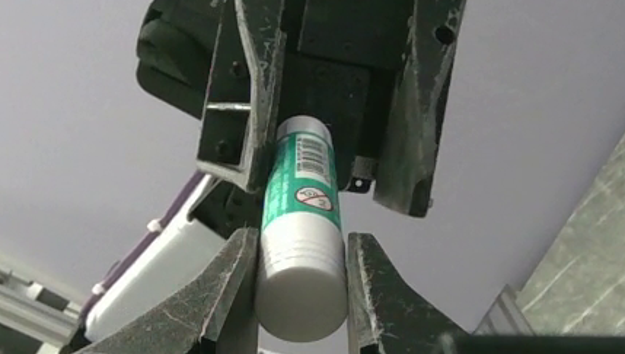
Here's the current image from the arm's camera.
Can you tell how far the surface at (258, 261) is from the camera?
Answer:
5.6 inches.
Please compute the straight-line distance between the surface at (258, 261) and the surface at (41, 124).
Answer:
29.2 inches.
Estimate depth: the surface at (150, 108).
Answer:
30.9 inches.
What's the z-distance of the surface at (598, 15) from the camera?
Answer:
28.2 inches.
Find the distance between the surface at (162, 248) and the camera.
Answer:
17.1 inches.
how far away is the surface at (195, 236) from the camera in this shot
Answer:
16.1 inches.
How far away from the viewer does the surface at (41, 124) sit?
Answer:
31.6 inches.
